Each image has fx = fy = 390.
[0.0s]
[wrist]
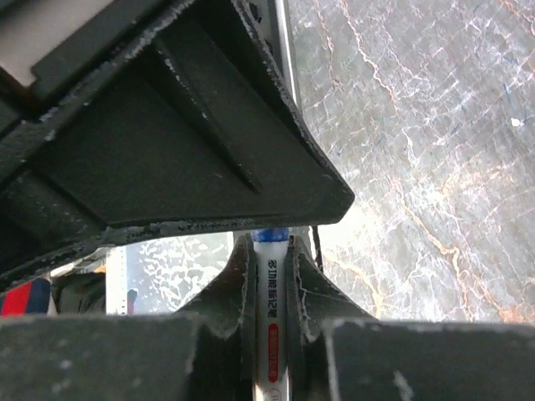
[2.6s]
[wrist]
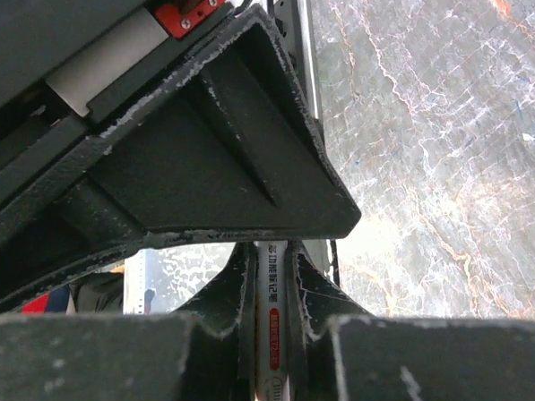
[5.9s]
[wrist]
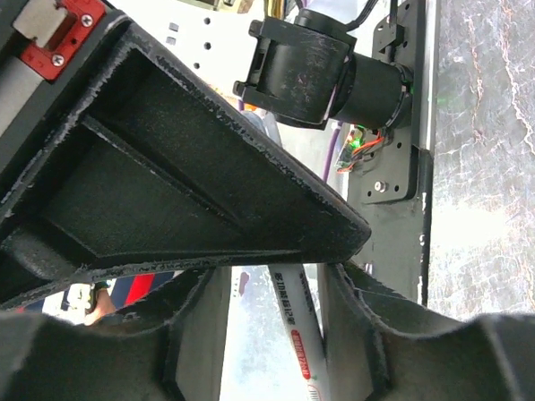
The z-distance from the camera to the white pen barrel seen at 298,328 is 120mm.
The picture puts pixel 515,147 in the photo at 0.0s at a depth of 205mm.
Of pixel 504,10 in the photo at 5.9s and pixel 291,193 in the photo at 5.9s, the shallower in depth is pixel 291,193 in the photo at 5.9s.
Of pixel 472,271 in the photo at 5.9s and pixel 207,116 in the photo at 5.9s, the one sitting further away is pixel 472,271 in the photo at 5.9s.
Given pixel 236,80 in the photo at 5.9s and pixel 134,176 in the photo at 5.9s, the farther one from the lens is pixel 236,80 in the photo at 5.9s.
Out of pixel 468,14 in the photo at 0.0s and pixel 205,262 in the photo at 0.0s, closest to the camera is pixel 468,14 in the photo at 0.0s.
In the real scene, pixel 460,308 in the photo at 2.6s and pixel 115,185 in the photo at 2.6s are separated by 230mm, point to point.
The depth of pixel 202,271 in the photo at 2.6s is 518mm.
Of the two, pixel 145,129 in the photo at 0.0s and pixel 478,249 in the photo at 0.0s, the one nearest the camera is pixel 145,129 in the photo at 0.0s.
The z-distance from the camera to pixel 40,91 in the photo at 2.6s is 74mm.
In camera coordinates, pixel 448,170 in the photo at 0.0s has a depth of 234mm.
